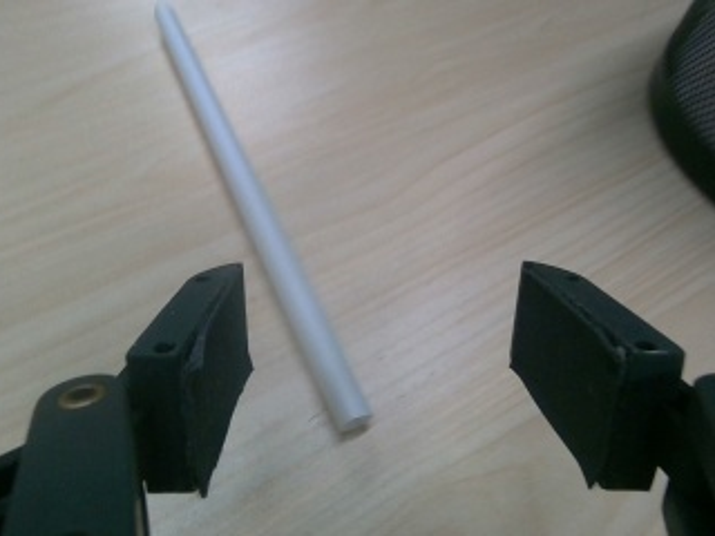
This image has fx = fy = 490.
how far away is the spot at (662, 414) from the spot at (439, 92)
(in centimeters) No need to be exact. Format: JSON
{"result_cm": 20}
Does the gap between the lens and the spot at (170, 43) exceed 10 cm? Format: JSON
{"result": true}
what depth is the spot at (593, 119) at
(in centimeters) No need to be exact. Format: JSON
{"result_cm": 24}
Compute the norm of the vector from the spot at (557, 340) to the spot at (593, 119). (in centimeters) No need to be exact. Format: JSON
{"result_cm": 20}
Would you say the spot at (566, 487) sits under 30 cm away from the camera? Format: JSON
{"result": true}
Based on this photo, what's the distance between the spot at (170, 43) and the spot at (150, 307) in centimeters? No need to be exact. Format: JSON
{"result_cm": 15}
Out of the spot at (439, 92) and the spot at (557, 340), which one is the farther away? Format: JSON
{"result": "spot at (439, 92)"}
